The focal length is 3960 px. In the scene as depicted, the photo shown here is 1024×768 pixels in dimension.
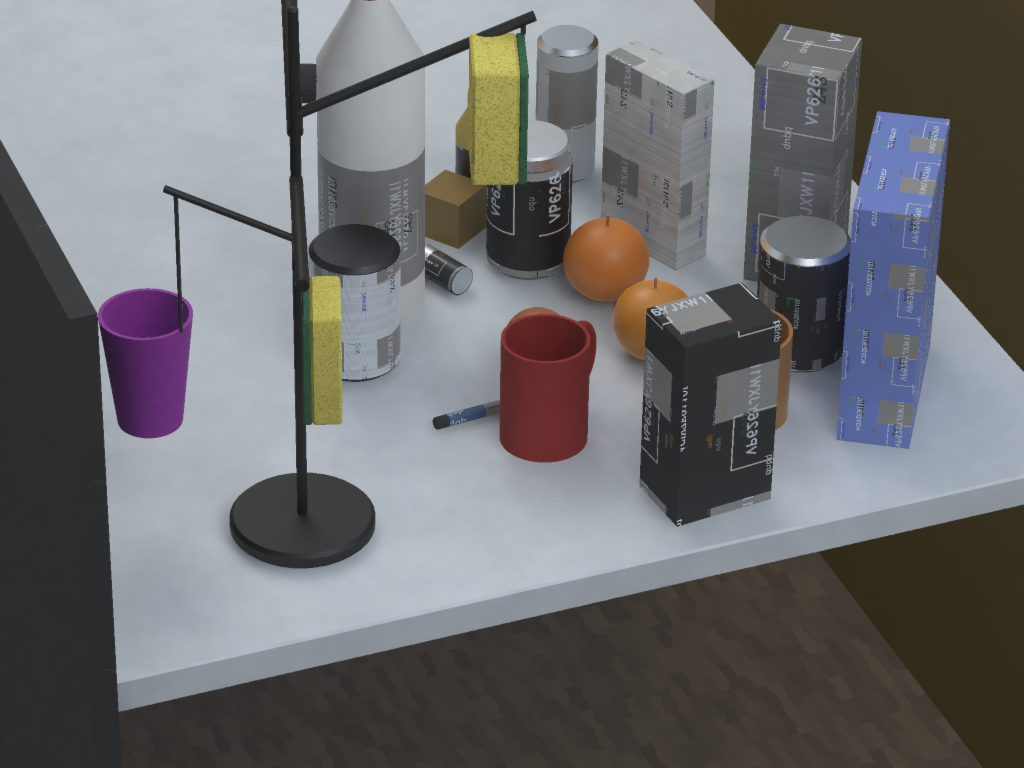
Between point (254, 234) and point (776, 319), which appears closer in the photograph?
point (776, 319)

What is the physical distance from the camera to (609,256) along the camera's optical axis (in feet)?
10.751

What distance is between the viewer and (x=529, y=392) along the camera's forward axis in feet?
10.137

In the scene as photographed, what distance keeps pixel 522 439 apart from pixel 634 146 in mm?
342

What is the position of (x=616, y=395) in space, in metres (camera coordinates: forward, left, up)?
(3.204, -0.085, -0.009)

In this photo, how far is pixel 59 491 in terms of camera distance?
111.61 inches

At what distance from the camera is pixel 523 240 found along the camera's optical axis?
331.7cm

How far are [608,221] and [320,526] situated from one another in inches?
16.74

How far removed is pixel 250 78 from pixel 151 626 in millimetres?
822

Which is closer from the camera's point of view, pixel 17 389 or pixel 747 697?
pixel 17 389

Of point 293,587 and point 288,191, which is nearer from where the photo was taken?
point 293,587

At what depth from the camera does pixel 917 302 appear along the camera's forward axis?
10.070ft

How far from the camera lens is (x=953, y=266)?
3.917 m

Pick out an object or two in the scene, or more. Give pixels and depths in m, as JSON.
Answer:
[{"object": "cup", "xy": [147, 359], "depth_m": 2.940}, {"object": "box", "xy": [801, 132], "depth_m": 3.254}]

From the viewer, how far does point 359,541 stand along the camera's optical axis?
3.015m

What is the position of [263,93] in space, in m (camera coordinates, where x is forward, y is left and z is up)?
(3.600, 0.226, 0.264)

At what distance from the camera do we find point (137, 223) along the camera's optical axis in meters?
3.412

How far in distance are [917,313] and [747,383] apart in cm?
16.0
